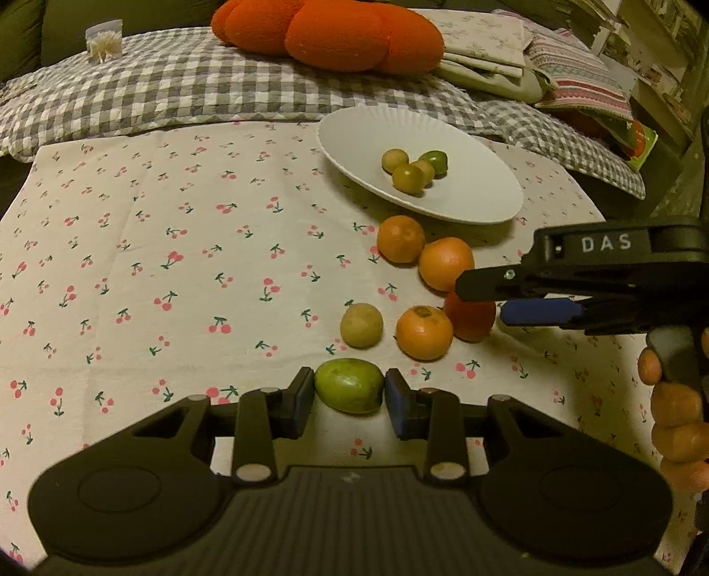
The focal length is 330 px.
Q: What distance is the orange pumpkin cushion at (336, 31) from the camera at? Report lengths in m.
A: The depth is 0.30 m.
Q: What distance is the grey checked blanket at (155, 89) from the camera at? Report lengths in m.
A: The depth is 0.29 m.
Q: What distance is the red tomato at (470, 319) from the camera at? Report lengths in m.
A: The depth is 0.20 m.
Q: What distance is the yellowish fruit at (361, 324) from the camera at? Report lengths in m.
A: The depth is 0.19 m.
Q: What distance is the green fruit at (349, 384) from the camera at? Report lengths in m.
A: The depth is 0.14 m.
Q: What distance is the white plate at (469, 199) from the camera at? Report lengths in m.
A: The depth is 0.31 m.
